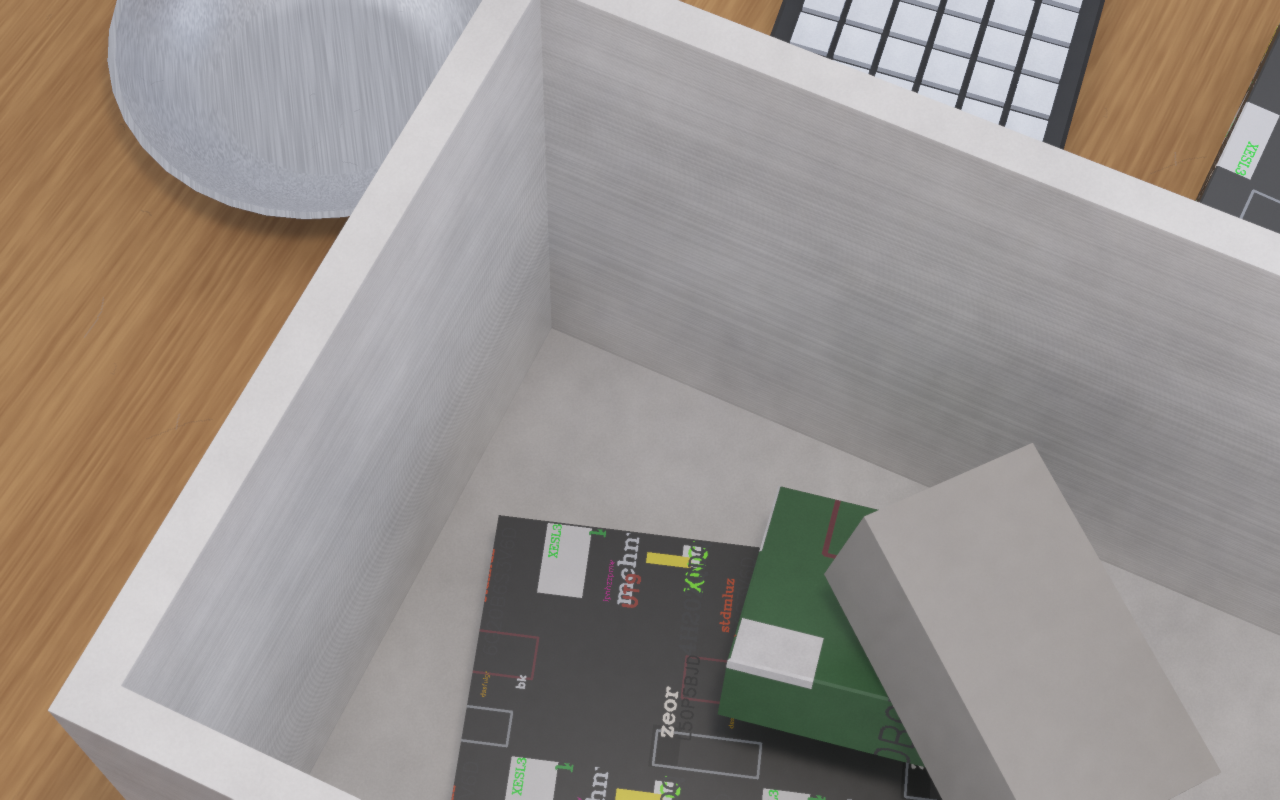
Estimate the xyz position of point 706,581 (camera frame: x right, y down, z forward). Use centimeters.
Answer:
(2.4, 6.5, 69.4)

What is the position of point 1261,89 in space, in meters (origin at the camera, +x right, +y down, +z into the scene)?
(0.244, -0.122, 0.765)

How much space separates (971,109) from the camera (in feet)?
2.624

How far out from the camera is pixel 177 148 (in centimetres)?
77.8

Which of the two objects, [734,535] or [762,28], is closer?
[734,535]

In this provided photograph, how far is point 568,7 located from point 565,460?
0.218 metres

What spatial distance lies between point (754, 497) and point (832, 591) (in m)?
0.096

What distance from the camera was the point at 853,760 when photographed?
2.190 feet

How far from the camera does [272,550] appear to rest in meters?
0.548

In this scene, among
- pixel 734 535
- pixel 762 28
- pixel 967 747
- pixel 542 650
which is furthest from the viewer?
pixel 762 28

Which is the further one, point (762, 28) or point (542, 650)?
point (762, 28)

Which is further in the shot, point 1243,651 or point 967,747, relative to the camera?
point 1243,651

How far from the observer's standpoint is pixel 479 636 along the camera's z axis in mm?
683

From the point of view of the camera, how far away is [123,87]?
0.776 m

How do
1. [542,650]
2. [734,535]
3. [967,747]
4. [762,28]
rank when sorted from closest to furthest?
[967,747] → [542,650] → [734,535] → [762,28]

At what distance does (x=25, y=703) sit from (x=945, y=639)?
1.117ft

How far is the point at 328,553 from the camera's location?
0.601m

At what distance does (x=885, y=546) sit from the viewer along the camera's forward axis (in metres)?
0.571

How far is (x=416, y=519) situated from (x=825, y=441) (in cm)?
16.3

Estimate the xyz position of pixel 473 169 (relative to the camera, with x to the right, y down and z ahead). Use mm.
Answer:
(-50, -69, 583)

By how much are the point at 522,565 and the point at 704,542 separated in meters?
0.066

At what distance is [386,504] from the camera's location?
2.105 ft

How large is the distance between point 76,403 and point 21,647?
9.9 cm
